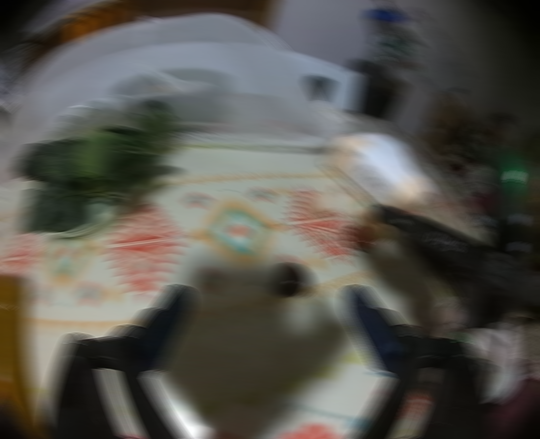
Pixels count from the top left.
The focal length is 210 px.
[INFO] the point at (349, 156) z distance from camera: 25.3 cm
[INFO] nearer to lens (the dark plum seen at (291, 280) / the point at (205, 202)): the dark plum seen at (291, 280)
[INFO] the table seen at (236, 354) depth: 13.0 cm
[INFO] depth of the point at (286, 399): 11.4 cm
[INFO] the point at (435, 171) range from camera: 47.7 cm
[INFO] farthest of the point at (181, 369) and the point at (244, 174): the point at (244, 174)
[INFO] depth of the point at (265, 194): 23.2 cm
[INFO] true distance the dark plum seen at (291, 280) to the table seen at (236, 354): 7.0 cm
